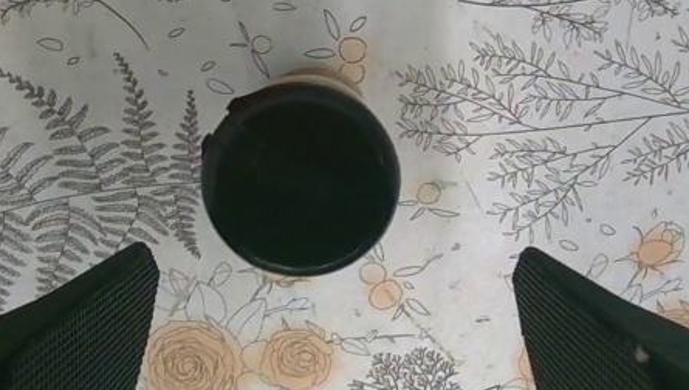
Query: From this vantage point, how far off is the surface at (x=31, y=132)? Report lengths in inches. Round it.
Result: 9
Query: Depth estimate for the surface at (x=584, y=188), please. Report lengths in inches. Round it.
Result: 10
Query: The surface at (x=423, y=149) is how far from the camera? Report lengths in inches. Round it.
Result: 9
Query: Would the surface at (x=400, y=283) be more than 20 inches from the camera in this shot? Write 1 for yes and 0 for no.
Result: 0
